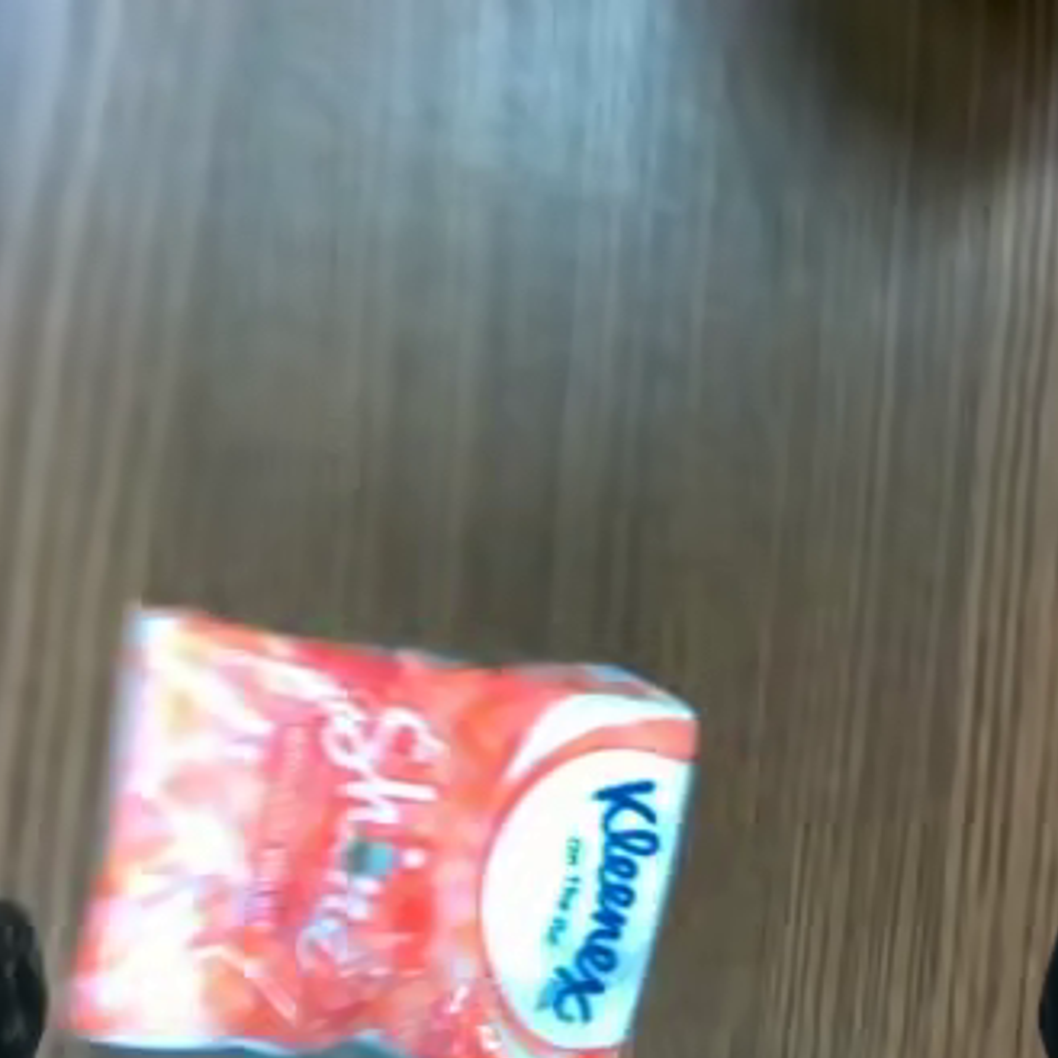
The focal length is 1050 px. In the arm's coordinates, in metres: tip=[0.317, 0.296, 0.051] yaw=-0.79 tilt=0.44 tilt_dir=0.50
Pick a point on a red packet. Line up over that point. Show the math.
Red packet: pixel (400, 815)
Going straight down, the gripper lands at: (514, 874)
Gap right in the image: about -0.013 m
Gap up in the image: about 0.006 m
Image right, in the arm's axes = (cos(yaw), sin(yaw)) = (cos(-0.79), sin(-0.79)) = (0.704, -0.710)
Image up, in the arm's axes = (-sin(yaw), cos(yaw)) = (0.710, 0.704)
Move = gap right * image right + gap up * image up = -0.013 * (0.704, -0.710) + 0.006 * (0.710, 0.704) = (-0.005, 0.013) m
Goal = tip + move = (0.317, 0.296) + (-0.005, 0.013) = (0.312, 0.309) m
Length of the move = sqrt((-0.005)^2 + 0.013^2) = 0.014 m
Lined up already (within 0.02 m)? 0.014 < 0.02, so yes
